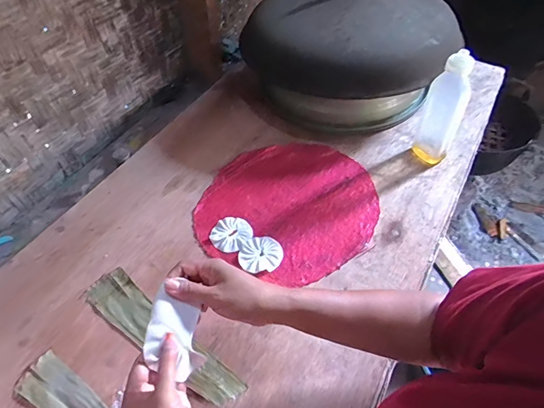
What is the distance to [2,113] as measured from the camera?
75.9 centimetres

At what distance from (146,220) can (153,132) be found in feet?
1.262

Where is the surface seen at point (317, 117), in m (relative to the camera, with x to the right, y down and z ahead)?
(0.100, -0.192, 0.861)

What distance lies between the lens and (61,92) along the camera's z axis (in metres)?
0.850

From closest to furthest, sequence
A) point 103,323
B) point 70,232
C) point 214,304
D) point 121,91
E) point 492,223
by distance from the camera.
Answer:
point 214,304
point 103,323
point 70,232
point 121,91
point 492,223

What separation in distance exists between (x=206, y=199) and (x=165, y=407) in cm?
45.6

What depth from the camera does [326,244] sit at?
26.88 inches

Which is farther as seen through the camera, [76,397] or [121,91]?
[121,91]

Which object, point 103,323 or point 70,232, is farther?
point 70,232

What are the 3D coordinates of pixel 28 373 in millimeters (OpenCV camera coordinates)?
(-346, 241, 552)

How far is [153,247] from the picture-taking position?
68.8 centimetres

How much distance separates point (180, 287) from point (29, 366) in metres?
0.312

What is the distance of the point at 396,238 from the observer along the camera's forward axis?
680 millimetres

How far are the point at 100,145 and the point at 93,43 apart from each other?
247 mm

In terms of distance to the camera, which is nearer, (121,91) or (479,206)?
(121,91)

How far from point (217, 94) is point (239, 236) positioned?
402mm

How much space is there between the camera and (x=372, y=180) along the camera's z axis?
776mm

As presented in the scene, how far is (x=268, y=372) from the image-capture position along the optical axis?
1.799 ft

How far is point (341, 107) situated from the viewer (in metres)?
0.832

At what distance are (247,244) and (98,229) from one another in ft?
0.935

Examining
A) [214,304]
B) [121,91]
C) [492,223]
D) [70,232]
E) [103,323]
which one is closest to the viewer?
[214,304]

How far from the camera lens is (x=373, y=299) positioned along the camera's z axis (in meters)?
0.462

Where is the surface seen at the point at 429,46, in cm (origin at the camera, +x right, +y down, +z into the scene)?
(31.2, -31.2, 77.1)
